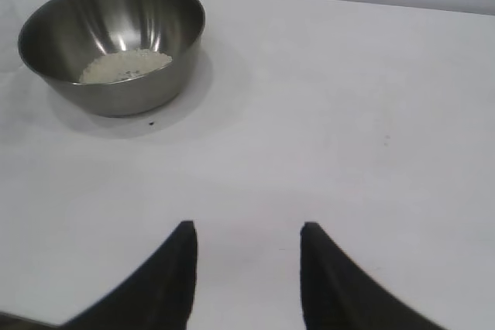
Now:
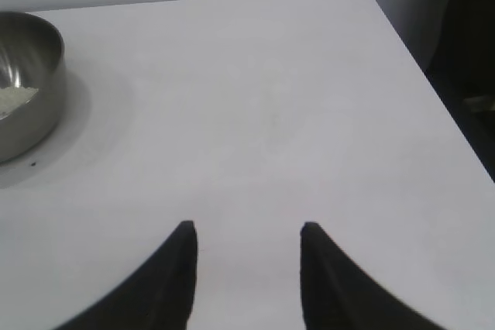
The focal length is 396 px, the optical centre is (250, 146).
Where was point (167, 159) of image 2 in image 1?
[268, 151]
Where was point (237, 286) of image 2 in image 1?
hidden
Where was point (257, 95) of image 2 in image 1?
[373, 111]
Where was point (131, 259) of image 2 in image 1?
[214, 235]
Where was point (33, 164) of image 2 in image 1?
[152, 123]
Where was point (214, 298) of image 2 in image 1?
[282, 299]
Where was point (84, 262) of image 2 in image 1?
[174, 224]
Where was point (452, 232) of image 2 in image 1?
out of view
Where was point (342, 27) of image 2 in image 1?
[485, 61]
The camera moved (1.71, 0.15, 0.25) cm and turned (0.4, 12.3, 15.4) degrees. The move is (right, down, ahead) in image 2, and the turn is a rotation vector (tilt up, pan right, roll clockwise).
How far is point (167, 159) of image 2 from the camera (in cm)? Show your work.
In image 1: (268, 151)
Lens distortion: small
Corrected for the turn = (268, 151) rotated by (-0.4, -12.3, -15.4) degrees = (184, 160)
Shift in x = 184 - 167 = 17 px
Pixels from centre = 184 - 250 = -66 px
Depth = (focal length · move right - pixels from centre · move ahead) / shift = (396 · 1.71 - (-66) · 0.25) / 17 = (677.16 - (-16.5)) / 17 = 693.66 / 17 = 40.8 cm
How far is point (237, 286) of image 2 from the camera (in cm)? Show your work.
In image 1: hidden, so can't triangulate
Depth by eye ≈ 31.7 cm
